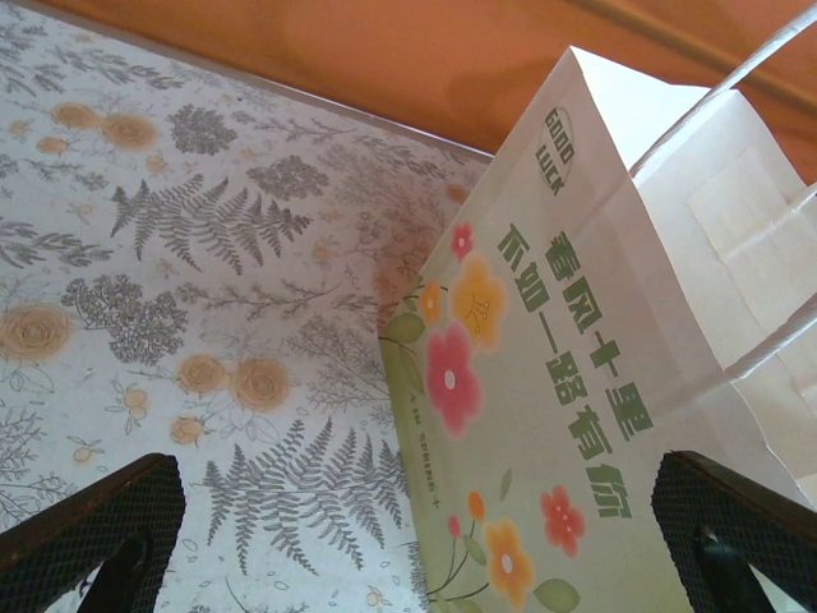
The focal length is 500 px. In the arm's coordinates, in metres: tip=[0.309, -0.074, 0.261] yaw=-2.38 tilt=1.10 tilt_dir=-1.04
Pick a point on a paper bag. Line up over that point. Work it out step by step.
Paper bag: at (559, 345)
Going straight down, the gripper lands at: (246, 583)
Gap right in the image ≈ 0.093 m
Gap up in the image ≈ 0.080 m
Image right, in the arm's axes = (cos(yaw), sin(yaw)) = (cos(-2.38), sin(-2.38)) = (-0.724, -0.690)
Image up, in the arm's axes = (-sin(yaw), cos(yaw)) = (0.690, -0.724)
Move = gap right * image right + gap up * image up = 0.093 * (-0.724, -0.690) + 0.080 * (0.690, -0.724) = (-0.012, -0.122) m
New position = tip + move = (0.309, -0.074) + (-0.012, -0.122) = (0.297, -0.196) m
Length of the move = sqrt((-0.012)^2 + (-0.122)^2) = 0.123 m
Lined up already (within 0.02 m)? 0.123 >= 0.02, so no
